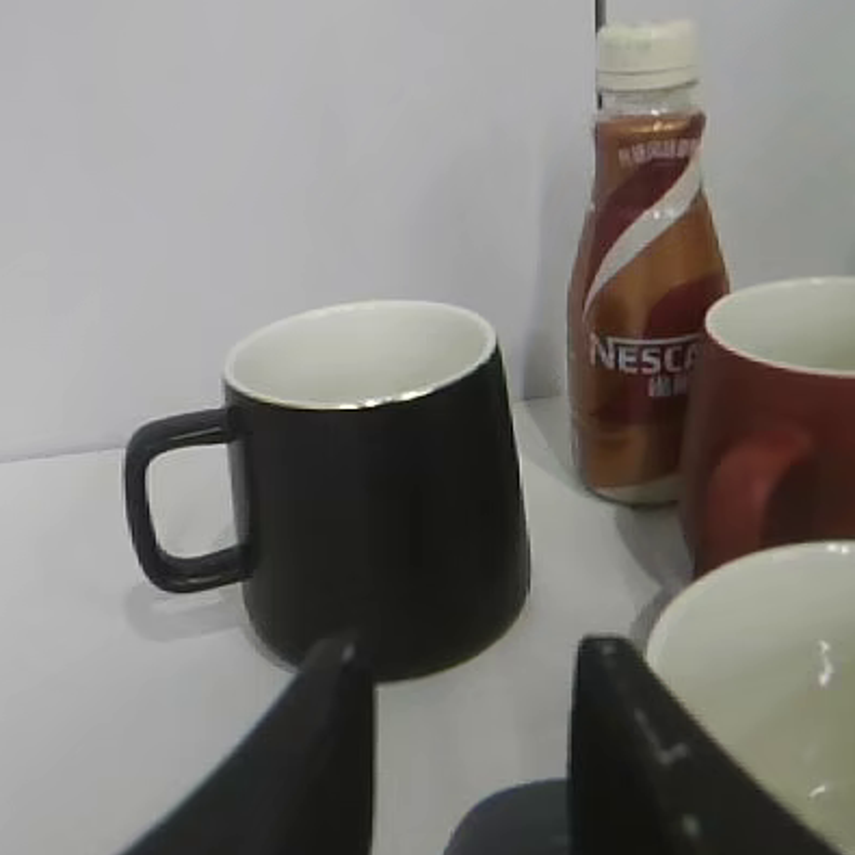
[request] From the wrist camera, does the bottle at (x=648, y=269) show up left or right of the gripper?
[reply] right
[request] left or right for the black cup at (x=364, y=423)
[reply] left
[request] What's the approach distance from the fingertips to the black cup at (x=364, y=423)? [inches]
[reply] about 6.1 in
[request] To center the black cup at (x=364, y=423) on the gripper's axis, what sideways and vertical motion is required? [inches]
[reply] left 0.9 in, down 1.0 in
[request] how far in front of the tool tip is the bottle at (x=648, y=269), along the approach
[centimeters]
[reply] about 24.6 cm
